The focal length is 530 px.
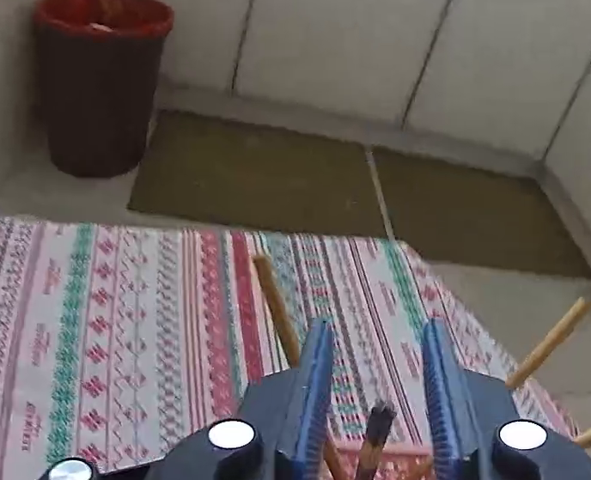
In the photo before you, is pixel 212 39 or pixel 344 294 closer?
pixel 344 294

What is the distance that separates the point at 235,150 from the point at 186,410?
32.04 inches

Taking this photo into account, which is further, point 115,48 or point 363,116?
point 363,116

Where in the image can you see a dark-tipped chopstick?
(369, 474)

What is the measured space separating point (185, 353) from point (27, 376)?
0.420 feet

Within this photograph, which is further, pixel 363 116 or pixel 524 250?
pixel 363 116

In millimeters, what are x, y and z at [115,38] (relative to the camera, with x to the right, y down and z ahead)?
(-297, -313, 770)

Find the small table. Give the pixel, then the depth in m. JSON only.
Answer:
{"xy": [39, 375], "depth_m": 0.357}

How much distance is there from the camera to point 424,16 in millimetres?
1020

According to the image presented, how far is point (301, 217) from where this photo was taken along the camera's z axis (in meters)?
1.009

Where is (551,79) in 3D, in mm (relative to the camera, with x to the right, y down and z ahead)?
(598, -381, 1109)

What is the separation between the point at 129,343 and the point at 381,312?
22.8 centimetres

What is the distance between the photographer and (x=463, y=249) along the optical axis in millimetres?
1038

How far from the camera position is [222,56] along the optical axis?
3.554ft

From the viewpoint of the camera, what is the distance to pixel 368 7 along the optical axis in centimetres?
101.1

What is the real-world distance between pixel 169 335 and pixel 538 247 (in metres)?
0.941

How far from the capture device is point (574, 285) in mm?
1026

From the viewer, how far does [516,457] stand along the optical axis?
0.070 m

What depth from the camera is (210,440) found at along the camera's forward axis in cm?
8.0
